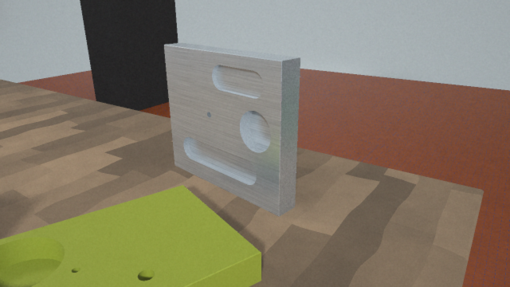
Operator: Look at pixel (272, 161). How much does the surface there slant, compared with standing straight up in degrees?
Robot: 0
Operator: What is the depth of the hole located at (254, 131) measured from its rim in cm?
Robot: 1.1
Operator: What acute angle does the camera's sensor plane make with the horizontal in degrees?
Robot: 69
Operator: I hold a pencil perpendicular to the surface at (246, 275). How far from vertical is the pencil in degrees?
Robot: 90
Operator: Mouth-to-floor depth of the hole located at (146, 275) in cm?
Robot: 0.7
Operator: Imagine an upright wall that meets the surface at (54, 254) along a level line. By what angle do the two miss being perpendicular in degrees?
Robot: 90
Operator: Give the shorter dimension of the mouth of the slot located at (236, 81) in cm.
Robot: 2.1
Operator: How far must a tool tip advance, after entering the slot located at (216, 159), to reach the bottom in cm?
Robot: 0.7
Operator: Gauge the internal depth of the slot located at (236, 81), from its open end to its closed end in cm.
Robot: 0.5
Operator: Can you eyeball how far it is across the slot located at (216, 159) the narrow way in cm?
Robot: 2.3
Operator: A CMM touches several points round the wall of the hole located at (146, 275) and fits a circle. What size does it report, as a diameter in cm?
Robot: 0.9
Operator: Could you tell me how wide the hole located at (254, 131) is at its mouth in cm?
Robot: 3.4
